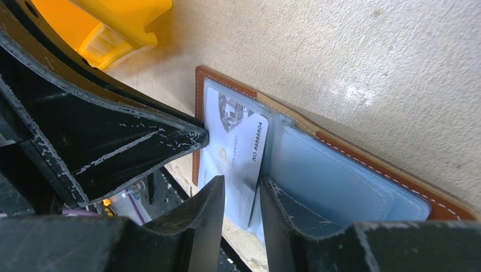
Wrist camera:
What is the lateral distance, with direction, from the gripper tips to the white credit card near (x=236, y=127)? -> Left 0.3 cm.
How far must I push the gripper forward so the fingertips line up with the white credit card? -> 2.2 cm.
